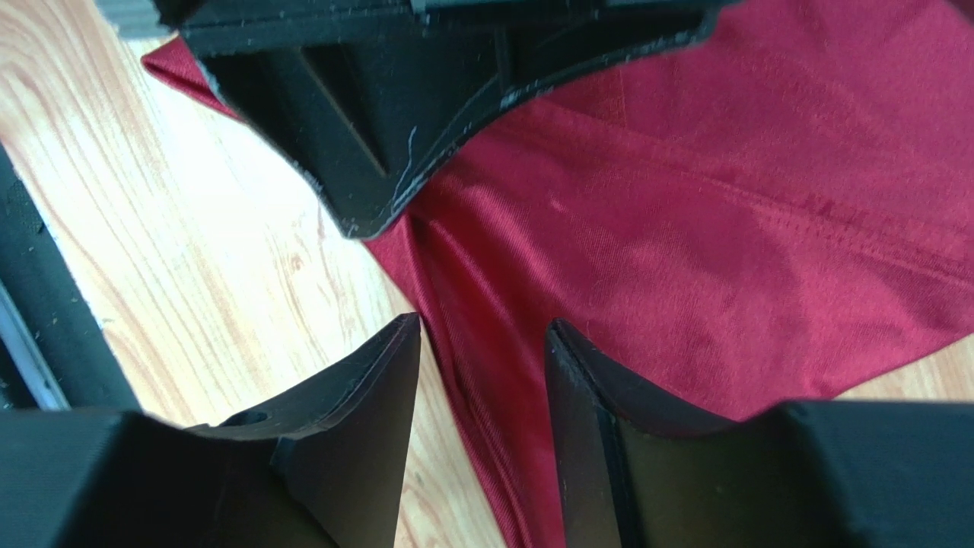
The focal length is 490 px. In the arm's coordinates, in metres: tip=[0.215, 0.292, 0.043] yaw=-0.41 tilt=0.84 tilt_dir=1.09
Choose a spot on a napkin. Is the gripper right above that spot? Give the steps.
Napkin: at (709, 251)
Going straight down, the gripper lands at: (474, 316)
Gap right in the image ≈ 0.086 m
Gap up in the image ≈ 0.022 m
Image right, in the arm's axes = (cos(yaw), sin(yaw)) = (cos(-0.41), sin(-0.41)) = (0.917, -0.399)
Image up, in the arm's axes = (-sin(yaw), cos(yaw)) = (0.399, 0.917)
Move = gap right * image right + gap up * image up = 0.086 * (0.917, -0.399) + 0.022 * (0.399, 0.917) = (0.088, -0.014) m
Goal = tip + move = (0.215, 0.292) + (0.088, -0.014) = (0.303, 0.278) m
Length of the move = sqrt(0.088^2 + (-0.014)^2) = 0.089 m
Lined up (within 0.02 m)? 0.089 >= 0.02, so no
